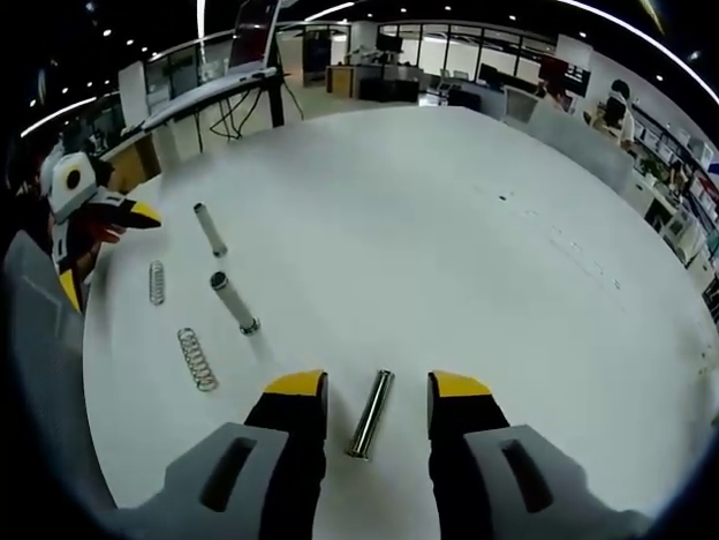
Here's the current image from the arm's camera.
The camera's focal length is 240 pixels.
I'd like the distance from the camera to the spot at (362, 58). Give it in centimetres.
355.5 cm from the camera.
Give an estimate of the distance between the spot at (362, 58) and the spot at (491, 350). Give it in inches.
Around 216.6 in.
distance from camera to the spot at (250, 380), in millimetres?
The spot at (250, 380) sits about 141 mm away.
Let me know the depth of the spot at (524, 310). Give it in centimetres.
The spot at (524, 310) sits about 17.6 cm away.
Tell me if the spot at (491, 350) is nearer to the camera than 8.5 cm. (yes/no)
no
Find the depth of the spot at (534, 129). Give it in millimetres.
About 664 mm from the camera.
